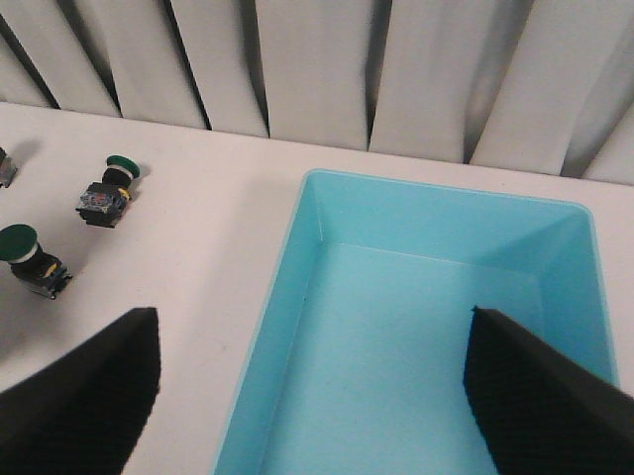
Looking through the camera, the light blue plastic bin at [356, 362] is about 43.0 centimeters away.
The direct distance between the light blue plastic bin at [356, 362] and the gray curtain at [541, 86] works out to 30.5 centimeters.
